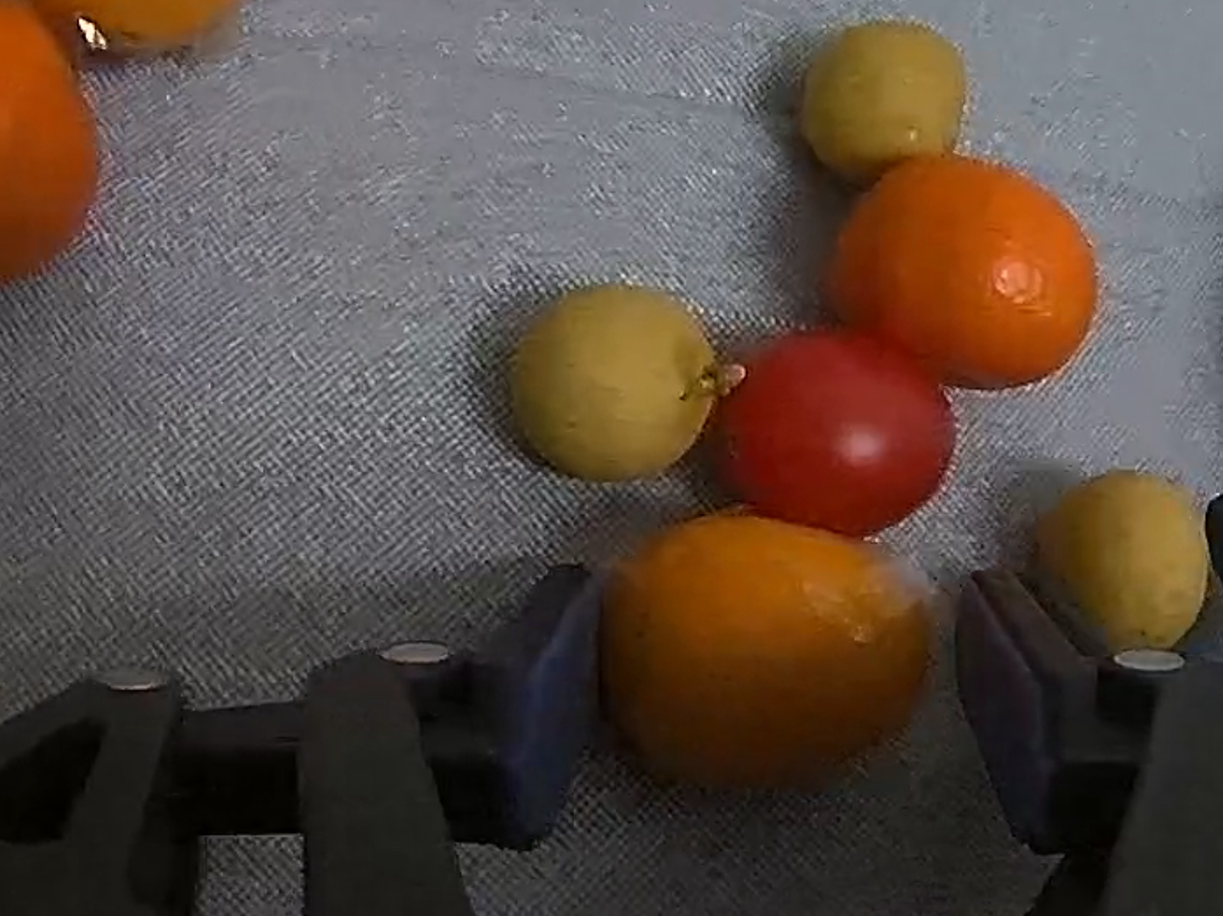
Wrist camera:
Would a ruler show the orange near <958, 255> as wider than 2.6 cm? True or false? true
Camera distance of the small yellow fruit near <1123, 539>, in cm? From the lens, the small yellow fruit near <1123, 539> is about 18.7 cm away.
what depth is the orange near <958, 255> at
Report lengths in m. The depth of the orange near <958, 255> is 0.184 m.
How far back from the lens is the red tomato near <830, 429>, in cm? The red tomato near <830, 429> appears at a camera distance of 17.4 cm.
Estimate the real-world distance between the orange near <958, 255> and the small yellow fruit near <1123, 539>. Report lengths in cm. The distance from the orange near <958, 255> to the small yellow fruit near <1123, 539> is 4.9 cm.
